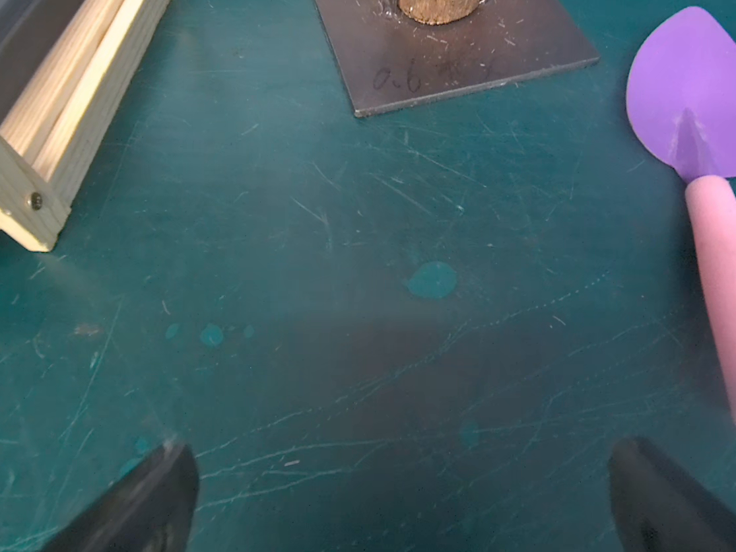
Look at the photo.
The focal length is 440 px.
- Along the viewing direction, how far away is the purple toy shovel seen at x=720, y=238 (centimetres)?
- The range from the camera to the purple toy shovel seen at x=720, y=238 is 17.1 cm.
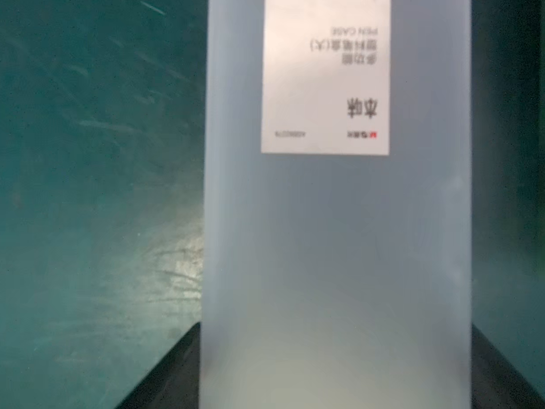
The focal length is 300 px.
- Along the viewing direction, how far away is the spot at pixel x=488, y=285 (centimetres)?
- The range from the camera to the spot at pixel x=488, y=285 is 12.1 cm.
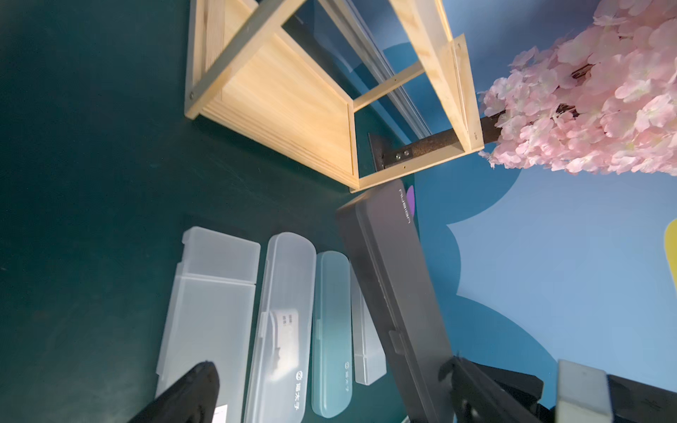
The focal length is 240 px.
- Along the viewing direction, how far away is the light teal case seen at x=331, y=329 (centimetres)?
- The range from the camera to the light teal case seen at x=331, y=329 is 33.9 cm.
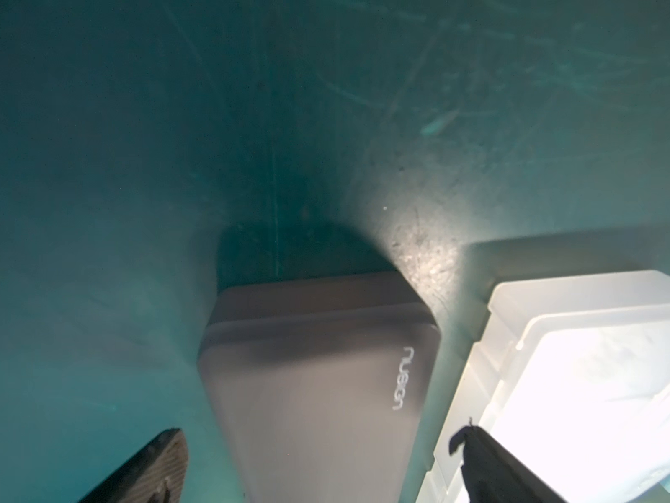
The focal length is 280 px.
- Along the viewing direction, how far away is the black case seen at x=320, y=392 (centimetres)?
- The range from the camera to the black case seen at x=320, y=392 is 8.3 cm.
